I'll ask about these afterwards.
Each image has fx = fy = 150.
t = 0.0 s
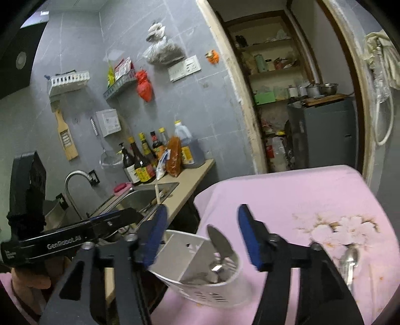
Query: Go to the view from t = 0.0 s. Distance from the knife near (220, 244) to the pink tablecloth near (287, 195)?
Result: 30.2cm
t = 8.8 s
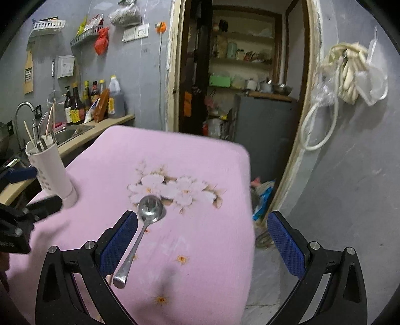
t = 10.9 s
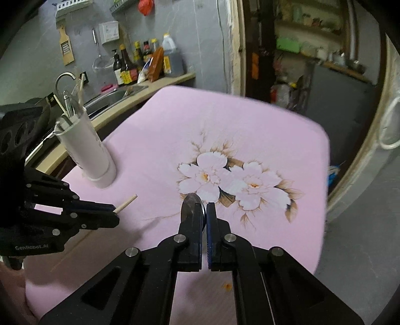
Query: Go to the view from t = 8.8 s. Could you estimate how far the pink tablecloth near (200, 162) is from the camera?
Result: 38.0cm
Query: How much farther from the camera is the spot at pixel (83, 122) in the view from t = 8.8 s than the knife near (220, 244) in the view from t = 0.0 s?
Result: 56.7cm
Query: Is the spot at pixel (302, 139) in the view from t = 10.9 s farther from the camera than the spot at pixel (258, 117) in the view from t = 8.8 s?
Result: No
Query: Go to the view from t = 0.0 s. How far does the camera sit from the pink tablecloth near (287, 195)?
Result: 35.7cm
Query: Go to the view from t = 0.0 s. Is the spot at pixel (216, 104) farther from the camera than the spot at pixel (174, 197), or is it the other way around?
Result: The spot at pixel (216, 104)
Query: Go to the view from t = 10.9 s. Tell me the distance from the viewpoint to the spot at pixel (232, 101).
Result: 35.9cm
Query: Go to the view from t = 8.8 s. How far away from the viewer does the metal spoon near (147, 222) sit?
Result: 21.4cm
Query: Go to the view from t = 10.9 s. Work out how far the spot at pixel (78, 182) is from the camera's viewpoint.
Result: 25.0cm
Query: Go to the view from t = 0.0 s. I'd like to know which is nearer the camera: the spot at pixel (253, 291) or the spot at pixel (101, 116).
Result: The spot at pixel (253, 291)
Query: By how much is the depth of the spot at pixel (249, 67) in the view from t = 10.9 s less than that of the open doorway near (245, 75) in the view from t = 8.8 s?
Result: 103.5cm
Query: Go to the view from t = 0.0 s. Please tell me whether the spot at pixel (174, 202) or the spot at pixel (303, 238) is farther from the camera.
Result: The spot at pixel (174, 202)
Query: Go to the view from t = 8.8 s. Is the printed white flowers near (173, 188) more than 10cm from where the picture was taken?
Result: Yes
